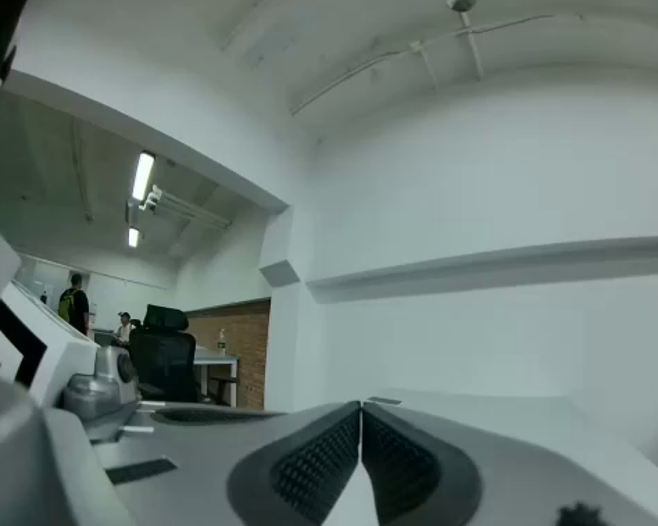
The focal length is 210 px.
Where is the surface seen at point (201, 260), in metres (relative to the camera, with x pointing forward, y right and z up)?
(4.186, -2.670, 0.120)

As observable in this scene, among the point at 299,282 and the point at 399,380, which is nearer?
the point at 399,380

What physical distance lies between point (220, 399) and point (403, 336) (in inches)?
55.22

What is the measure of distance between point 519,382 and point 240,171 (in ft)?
7.488

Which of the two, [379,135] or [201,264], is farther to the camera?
[201,264]

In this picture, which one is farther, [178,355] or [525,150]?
[178,355]

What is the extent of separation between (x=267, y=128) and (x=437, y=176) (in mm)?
1573

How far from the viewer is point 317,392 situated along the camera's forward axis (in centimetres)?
146.6

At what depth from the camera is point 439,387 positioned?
931 mm

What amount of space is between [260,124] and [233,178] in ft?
2.081

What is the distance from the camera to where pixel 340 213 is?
1.690 m

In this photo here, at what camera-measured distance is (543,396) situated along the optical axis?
1.850 ft

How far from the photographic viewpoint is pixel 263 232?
8.618 ft

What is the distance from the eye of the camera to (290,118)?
208.0 centimetres

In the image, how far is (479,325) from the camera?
0.912 metres

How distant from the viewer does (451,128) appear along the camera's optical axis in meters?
1.269

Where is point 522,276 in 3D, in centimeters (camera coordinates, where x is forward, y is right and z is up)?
(83.9, 103.5, -3.7)

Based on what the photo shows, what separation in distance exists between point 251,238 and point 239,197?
1115 millimetres

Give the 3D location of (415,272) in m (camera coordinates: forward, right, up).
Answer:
(1.264, 0.555, -0.053)

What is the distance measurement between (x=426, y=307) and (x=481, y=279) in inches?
14.24

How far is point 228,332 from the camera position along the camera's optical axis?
9.061 ft

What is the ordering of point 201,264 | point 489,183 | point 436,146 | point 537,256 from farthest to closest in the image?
1. point 201,264
2. point 436,146
3. point 489,183
4. point 537,256

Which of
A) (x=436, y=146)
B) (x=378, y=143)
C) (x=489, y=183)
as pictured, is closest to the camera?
(x=489, y=183)
